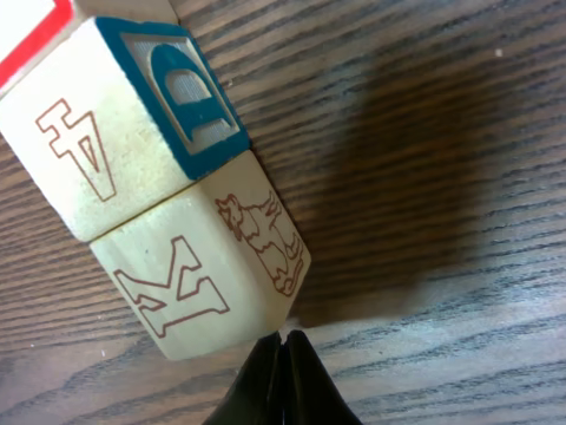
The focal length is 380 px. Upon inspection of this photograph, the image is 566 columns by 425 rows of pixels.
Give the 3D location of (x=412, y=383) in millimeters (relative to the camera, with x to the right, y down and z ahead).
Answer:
(35, 46, 103)

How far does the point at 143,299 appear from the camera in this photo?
2.97 inches

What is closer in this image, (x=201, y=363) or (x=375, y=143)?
(x=375, y=143)

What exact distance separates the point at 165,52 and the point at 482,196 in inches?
2.77

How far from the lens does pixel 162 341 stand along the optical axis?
7.9 centimetres

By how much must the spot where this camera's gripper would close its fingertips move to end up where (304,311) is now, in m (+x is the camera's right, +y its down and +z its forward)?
(0.006, -0.008, 0.009)

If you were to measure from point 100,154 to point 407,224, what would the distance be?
65 mm

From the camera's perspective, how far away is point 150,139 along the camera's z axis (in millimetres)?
63

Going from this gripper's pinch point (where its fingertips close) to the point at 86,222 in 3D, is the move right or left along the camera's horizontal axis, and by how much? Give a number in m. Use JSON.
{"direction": "left", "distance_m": 0.037}

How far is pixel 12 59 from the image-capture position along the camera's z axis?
0.208 ft

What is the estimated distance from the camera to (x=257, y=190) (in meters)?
0.083

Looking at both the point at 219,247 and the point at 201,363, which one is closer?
the point at 219,247

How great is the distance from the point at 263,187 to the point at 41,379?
0.133 m

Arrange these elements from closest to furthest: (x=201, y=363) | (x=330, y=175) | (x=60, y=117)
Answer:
1. (x=60, y=117)
2. (x=330, y=175)
3. (x=201, y=363)

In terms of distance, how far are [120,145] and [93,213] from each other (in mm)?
15

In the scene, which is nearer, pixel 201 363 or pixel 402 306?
pixel 402 306

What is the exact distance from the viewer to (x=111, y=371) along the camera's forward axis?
0.137 meters

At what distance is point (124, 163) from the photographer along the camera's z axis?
0.215ft

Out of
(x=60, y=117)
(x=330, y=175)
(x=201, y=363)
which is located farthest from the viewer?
(x=201, y=363)

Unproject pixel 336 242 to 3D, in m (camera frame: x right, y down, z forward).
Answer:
(0.013, 0.007, 0.094)

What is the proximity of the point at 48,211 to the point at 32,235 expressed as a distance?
0.51 inches

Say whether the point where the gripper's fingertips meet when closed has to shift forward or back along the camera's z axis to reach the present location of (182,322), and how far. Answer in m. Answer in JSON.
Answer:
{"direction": "back", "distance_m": 0.020}

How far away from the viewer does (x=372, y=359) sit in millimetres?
104

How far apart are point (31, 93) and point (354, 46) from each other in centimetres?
6.1

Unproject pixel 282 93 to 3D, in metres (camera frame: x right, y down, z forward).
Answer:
(0.000, -0.026, 0.084)

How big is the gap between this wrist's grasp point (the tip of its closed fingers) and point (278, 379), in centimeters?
1.9

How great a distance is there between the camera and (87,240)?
0.074 meters
